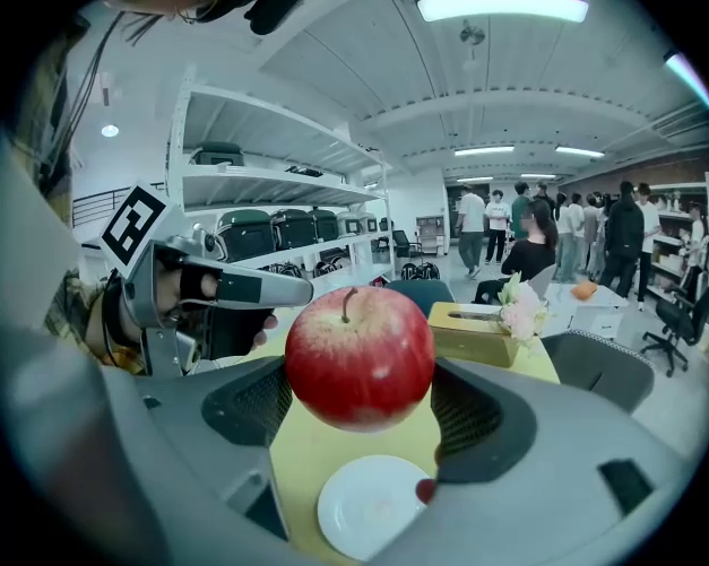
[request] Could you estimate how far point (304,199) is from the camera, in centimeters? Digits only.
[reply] 145.0
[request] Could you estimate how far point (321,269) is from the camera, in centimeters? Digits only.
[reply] 225.7
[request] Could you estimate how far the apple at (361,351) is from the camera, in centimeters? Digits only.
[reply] 6.4
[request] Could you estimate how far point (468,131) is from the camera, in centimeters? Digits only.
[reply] 203.7
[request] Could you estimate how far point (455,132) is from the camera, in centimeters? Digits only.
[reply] 229.9
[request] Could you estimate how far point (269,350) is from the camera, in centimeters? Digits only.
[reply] 50.2
